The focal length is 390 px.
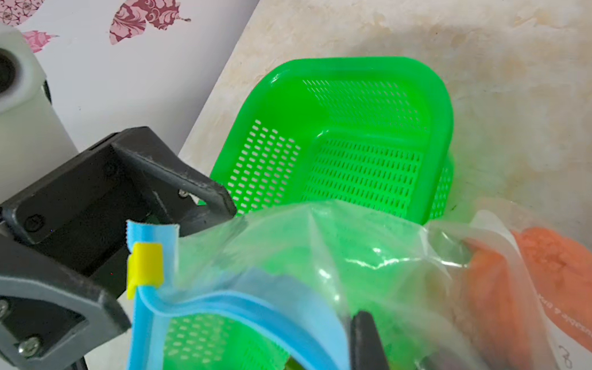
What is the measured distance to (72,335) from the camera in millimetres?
181

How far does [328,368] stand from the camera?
0.080 meters

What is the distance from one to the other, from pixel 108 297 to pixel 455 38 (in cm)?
38.0

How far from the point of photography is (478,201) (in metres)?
0.324

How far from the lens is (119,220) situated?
9.04 inches

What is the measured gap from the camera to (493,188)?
1.042 ft

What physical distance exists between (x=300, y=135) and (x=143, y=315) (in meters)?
0.376

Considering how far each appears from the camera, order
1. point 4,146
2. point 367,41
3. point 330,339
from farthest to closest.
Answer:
point 367,41 > point 4,146 > point 330,339

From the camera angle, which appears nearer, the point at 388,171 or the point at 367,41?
the point at 388,171

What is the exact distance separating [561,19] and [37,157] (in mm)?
403

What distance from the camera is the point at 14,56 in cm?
18.1

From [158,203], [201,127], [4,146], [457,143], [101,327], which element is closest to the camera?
[101,327]

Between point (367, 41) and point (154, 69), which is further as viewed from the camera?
point (154, 69)

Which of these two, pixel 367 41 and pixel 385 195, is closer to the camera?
pixel 385 195

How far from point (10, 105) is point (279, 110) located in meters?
0.295

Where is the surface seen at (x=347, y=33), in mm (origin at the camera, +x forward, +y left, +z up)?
(518, -73, 203)

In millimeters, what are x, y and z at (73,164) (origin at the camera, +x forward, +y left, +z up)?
(208, 107, 12)

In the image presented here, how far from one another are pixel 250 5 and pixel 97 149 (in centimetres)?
67.0

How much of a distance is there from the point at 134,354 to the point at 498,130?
31.8cm

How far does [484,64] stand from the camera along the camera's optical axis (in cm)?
35.4

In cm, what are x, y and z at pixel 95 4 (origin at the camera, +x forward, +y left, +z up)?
(65.4, 32.8, 28.5)

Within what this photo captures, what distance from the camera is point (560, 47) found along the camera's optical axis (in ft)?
0.997

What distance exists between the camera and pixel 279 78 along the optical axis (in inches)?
16.92
